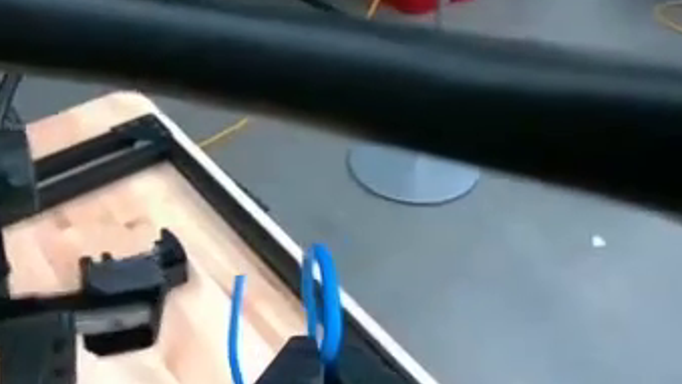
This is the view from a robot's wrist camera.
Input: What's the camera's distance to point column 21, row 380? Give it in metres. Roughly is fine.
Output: 0.2 metres.
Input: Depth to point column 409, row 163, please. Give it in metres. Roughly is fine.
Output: 2.1 metres.
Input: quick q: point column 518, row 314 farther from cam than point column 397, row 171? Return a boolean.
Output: False
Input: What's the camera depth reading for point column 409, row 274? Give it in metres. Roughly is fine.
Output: 1.8 metres.
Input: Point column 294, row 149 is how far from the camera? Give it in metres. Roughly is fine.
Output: 2.2 metres.
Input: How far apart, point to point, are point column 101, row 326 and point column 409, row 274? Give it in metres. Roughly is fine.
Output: 1.5 metres.
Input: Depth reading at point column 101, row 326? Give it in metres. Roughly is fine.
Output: 0.3 metres.
